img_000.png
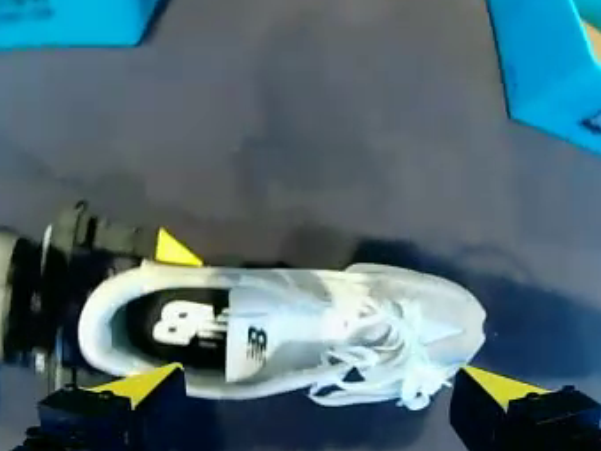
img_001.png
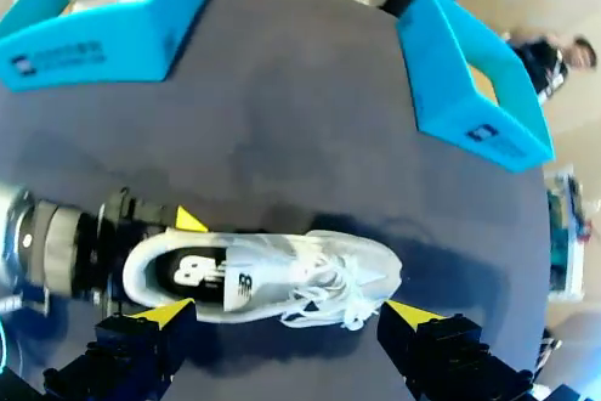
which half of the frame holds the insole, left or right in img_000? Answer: Left
